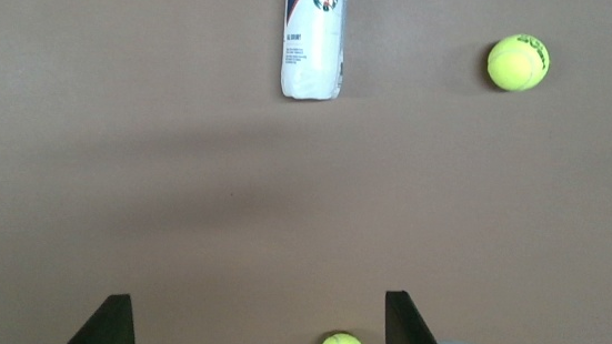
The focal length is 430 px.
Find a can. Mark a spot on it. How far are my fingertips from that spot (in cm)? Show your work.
Where the fingertips would meet: at (260, 298), depth: about 16.4 cm
Can: at (318, 1), depth: about 49.5 cm
Forward = object depth - fingertip depth = 49.5 - 16.4 = 33.1 cm
Right of the fingertips: about 4.5 cm
Down from the fingertips: about -22.2 cm
Straight-line distance = sqrt(forward^2 + right^2 + down^2) = sqrt(33.1^2 + 4.5^2 + (-22.2)^2) = 40.1 cm
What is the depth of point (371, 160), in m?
0.57
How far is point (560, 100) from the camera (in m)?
0.55
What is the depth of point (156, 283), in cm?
62.0
